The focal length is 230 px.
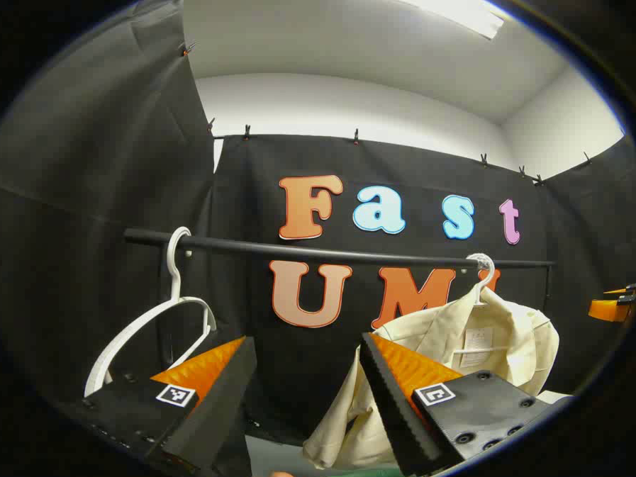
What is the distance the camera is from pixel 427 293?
2.706ft

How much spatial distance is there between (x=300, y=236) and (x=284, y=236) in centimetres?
6.5

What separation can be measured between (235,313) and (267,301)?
6.17 inches

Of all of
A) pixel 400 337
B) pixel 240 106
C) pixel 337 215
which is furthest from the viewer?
pixel 240 106

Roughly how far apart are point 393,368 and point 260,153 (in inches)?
42.21

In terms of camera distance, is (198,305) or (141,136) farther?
(198,305)

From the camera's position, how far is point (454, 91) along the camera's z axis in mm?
1402

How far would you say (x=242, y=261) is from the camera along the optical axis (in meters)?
0.906

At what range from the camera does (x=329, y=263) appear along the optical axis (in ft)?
0.831

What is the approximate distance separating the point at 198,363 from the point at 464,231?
1075mm

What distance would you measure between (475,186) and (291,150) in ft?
3.129

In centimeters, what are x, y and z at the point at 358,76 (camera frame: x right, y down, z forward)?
(37.9, -161.9, 149.3)

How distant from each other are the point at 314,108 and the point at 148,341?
1.703 m

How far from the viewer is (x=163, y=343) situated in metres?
0.182

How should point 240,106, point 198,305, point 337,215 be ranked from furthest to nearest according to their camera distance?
1. point 240,106
2. point 337,215
3. point 198,305

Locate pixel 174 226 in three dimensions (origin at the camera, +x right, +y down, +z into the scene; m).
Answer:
(-0.451, -0.041, 0.610)

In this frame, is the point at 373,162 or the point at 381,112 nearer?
the point at 373,162

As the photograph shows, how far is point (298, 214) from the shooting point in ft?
2.983

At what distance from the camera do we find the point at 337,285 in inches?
33.18

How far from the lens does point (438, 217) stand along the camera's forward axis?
907 millimetres

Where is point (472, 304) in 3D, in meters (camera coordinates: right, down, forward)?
(0.252, 0.122, 0.293)

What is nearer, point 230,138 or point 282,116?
point 230,138

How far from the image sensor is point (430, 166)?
0.969 metres
